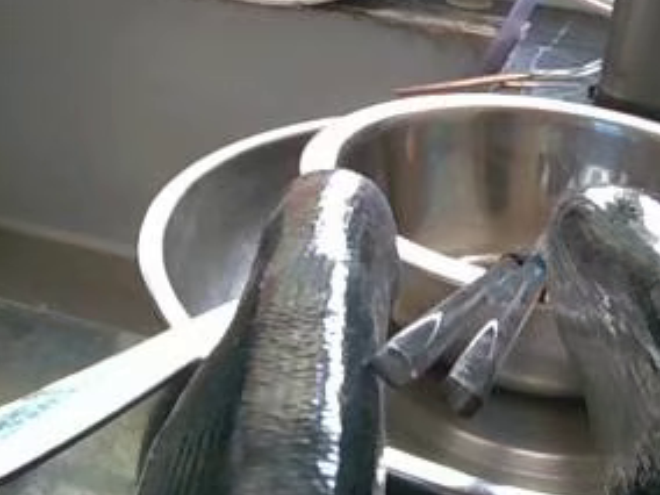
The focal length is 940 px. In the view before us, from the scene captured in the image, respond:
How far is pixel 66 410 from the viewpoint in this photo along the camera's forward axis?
14.8 cm

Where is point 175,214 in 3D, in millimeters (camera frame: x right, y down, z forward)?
(-36, -8, 221)

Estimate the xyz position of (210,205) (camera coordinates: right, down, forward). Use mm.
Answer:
(-30, -11, 236)

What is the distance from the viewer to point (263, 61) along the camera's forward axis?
24.97 inches

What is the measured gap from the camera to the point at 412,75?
0.60 metres

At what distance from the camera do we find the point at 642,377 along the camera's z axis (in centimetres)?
7.3

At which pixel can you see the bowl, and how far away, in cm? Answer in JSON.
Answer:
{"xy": [561, 173], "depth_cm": 25.6}

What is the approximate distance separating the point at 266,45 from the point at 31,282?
0.25 metres

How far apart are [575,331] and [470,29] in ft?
1.68

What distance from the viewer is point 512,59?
0.49 metres

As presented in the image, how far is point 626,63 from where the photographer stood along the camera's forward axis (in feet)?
1.30

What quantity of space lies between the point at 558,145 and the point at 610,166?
0.051 feet

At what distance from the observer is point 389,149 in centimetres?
25.5

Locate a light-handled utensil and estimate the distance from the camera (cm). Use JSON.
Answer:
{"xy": [59, 412], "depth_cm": 14.7}

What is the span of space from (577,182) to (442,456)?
9.9 centimetres

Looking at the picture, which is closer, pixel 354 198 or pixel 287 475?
pixel 287 475

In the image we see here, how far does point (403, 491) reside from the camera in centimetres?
15.1
